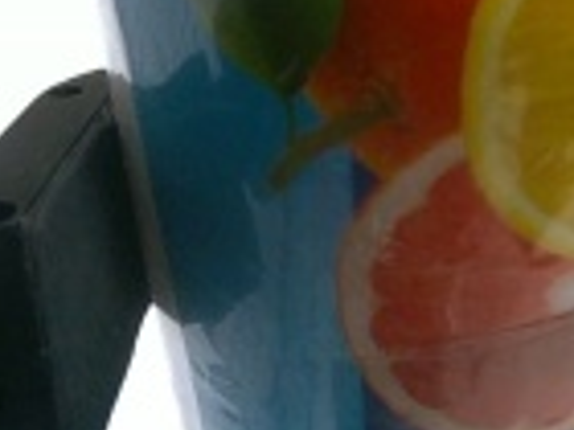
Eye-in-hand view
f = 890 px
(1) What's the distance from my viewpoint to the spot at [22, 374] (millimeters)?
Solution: ~82 mm.
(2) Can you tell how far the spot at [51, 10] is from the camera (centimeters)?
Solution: ~43.1 cm.
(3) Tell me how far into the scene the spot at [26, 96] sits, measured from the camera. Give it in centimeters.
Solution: ~38.7 cm.
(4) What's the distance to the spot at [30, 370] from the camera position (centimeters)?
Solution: ~8.2 cm.
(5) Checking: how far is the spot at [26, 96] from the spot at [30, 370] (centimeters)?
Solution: ~32.4 cm.
